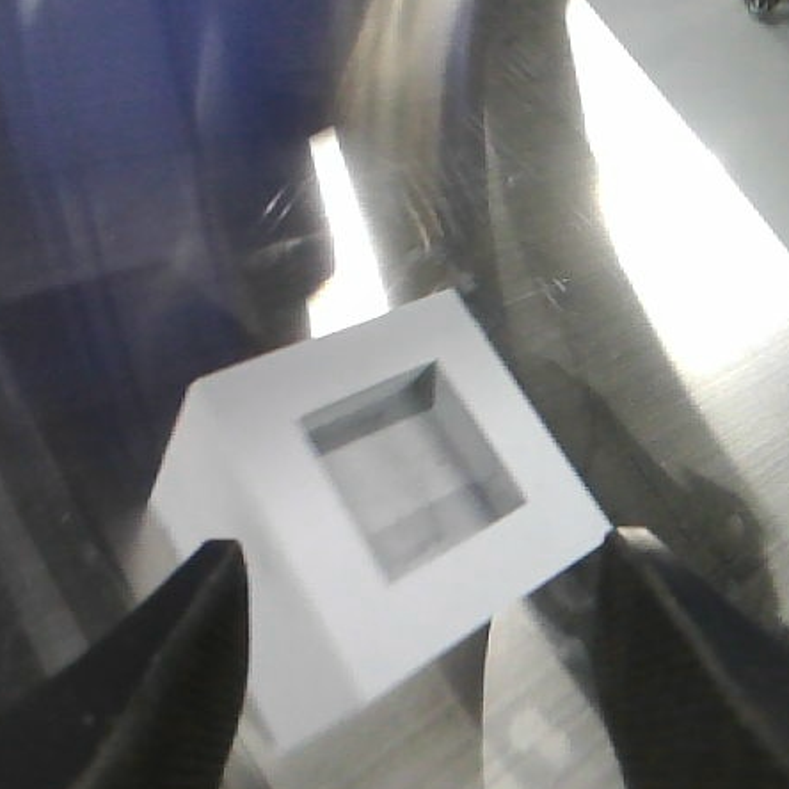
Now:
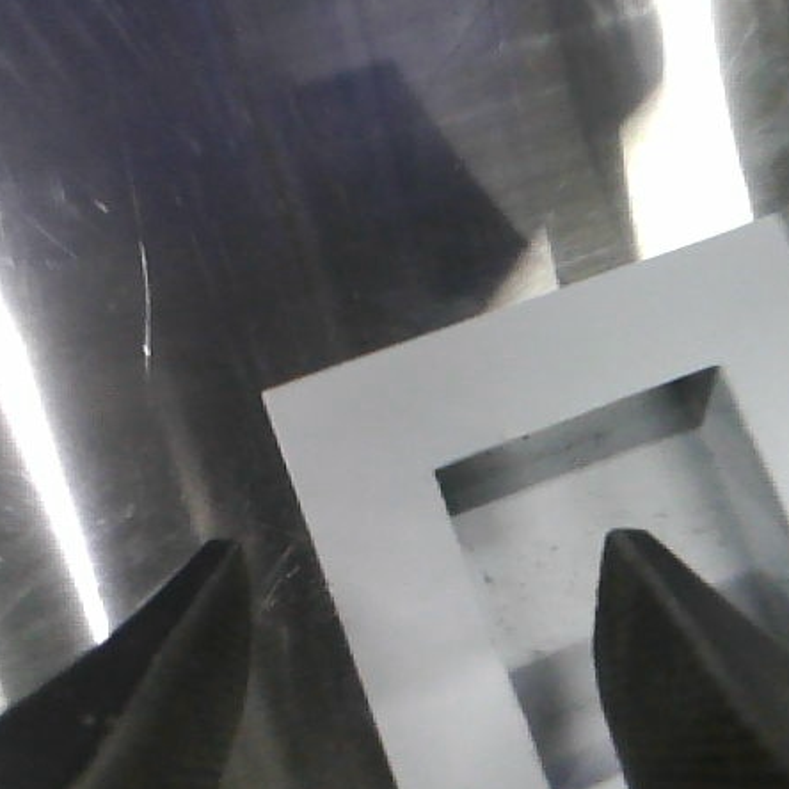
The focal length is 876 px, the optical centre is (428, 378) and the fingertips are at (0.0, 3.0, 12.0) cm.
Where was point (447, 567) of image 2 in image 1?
[315, 473]
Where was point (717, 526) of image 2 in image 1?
[449, 461]
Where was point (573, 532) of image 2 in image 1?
[373, 465]
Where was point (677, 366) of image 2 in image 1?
[415, 364]
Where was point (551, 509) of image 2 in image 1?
[361, 454]
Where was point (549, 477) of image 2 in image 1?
[357, 437]
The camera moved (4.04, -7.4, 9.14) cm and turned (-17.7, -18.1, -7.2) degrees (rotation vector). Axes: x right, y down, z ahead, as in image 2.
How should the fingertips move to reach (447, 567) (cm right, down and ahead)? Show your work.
Same point in image 1: (315, 473)
Lens distortion: small
Corrected for the turn = (315, 473) rotated by (17.7, 18.1, 7.2) degrees = (603, 200)
Shift in y = 200 − 567 = -367 px
Pixels from centre = 200 − 378 = -178 px
Depth = (focal length × move down − pixels from centre × move ahead) ÷ shift = (876 × (-7.4) − (-178) × 9.14) ÷ (-367) = (-6482.4 − (-1626.92)) ÷ (-367) = -4855.48 ÷ (-367) = 13.2 cm
Right of the camera = (x − centre x) × depth ÷ focal length = (447 − 428) × 13.2 ÷ 876 = 0.3 cm
Down from the camera = (y − centre y) × depth ÷ focal length = (567 − 378) × 13.2 ÷ 876 = 2.8 cm
Offset = (right, down, depth) − fingertips = (0.3, 2.8, 13.2) − (0.0, 3.0, 12.0) = (0.3, -0.2, 1.2) cm
If I closed now, would that point be between the fingertips? maybe
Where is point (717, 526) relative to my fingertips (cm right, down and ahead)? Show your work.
Same point in image 1: (449, 461)
Lens distortion: small
Corrected for the turn = (449, 461) rotated by (17.7, 18.1, 7.2) degrees = (749, 203)
Shift in y = 203 − 526 = -323 px
Pixels from centre = 203 − 378 = -175 px
Depth = (focal length × move down − pixels from centre × move ahead) ÷ shift = (876 × (-7.4) − (-175) × 9.14) ÷ (-323) = (-6482.4 − (-1599.5)) ÷ (-323) = -4882.9 ÷ (-323) = 15.1 cm
Right of the camera = (x − centre x) × depth ÷ focal length = (717 − 428) × 15.1 ÷ 876 = 5.0 cm
Down from the camera = (y − centre y) × depth ÷ focal length = (526 − 378) × 15.1 ÷ 876 = 2.6 cm
Offset = (right, down, depth) − fingertips = (5.0, 2.6, 15.1) − (0.0, 3.0, 12.0) = (5.0, -0.4, 3.1) cm
If I closed now, would that point be between the fingertips? no
